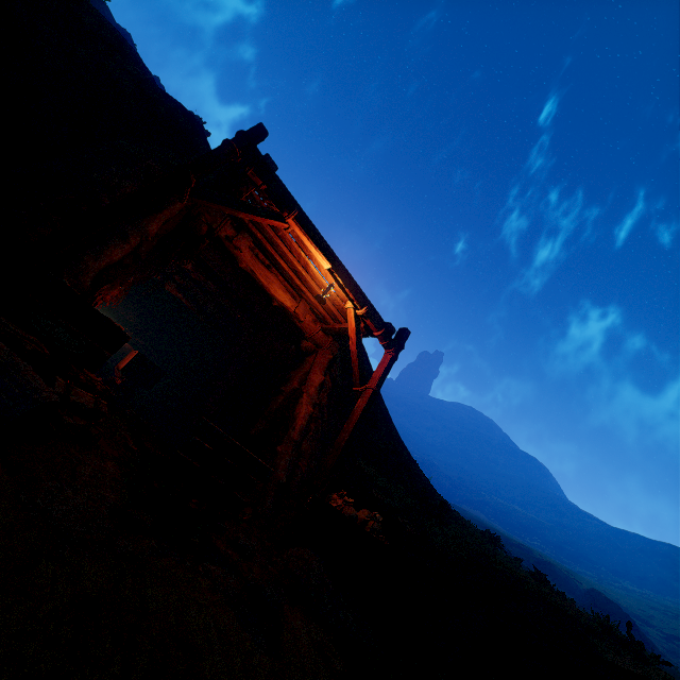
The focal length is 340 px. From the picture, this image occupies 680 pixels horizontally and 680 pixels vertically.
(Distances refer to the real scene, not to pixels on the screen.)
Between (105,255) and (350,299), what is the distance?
4059 millimetres

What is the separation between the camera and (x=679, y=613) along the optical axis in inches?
2213

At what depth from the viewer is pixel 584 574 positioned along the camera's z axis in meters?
68.1

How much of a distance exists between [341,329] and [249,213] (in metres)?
3.71

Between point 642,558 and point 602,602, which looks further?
point 642,558

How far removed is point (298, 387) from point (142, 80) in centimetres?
832

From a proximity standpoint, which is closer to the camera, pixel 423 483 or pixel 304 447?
pixel 304 447

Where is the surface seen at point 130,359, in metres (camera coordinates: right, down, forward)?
(-6.33, 0.59, 10.26)

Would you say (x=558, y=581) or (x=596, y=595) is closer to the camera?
(x=596, y=595)

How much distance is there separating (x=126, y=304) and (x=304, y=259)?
15282mm

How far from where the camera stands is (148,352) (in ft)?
67.7

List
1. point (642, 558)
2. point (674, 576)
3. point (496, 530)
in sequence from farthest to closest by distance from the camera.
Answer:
point (642, 558) → point (674, 576) → point (496, 530)

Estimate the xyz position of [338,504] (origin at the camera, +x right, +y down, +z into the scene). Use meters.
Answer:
(-0.02, 2.52, 5.21)

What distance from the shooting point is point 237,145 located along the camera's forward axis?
5.18m

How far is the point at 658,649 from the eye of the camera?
3309 centimetres

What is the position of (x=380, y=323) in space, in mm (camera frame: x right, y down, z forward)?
(845, -340, 7020)

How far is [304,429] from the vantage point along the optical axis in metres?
7.32

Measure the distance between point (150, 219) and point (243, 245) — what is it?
6.30 ft

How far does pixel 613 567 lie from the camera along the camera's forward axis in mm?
75500

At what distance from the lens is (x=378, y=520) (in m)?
5.42

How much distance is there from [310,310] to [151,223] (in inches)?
163

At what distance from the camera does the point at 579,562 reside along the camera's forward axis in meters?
73.6

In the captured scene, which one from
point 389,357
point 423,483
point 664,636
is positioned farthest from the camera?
point 664,636
